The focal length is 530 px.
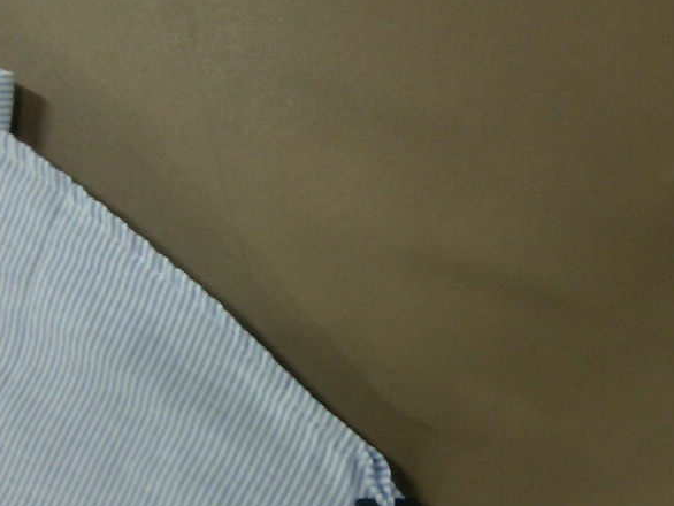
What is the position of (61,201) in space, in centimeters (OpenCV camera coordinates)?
(-9.3, -1.7, 17.9)

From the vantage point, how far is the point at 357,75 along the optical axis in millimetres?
167

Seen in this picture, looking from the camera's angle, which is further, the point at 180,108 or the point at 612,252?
the point at 180,108

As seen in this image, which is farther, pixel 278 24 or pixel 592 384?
pixel 278 24

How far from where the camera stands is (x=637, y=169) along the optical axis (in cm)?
14.9

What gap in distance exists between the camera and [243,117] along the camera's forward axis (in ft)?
0.572

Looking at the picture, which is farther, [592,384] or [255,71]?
[255,71]

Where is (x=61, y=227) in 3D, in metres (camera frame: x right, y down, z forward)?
(-0.092, -0.009, 0.179)

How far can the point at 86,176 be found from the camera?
0.185 m

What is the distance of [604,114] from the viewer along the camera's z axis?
15.1 cm

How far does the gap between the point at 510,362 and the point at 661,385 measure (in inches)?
1.57

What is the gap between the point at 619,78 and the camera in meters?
0.151

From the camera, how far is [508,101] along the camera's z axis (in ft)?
0.515

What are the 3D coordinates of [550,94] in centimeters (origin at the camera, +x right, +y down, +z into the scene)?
(6.3, -4.6, 15.5)

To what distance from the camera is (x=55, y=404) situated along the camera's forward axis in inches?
6.87

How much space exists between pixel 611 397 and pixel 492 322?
0.121ft

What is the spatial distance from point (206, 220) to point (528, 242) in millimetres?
101

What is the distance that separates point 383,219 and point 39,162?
0.388ft

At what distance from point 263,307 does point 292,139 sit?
0.054 metres

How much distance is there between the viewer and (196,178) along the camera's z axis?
0.177 metres

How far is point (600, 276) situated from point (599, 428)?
0.137 ft
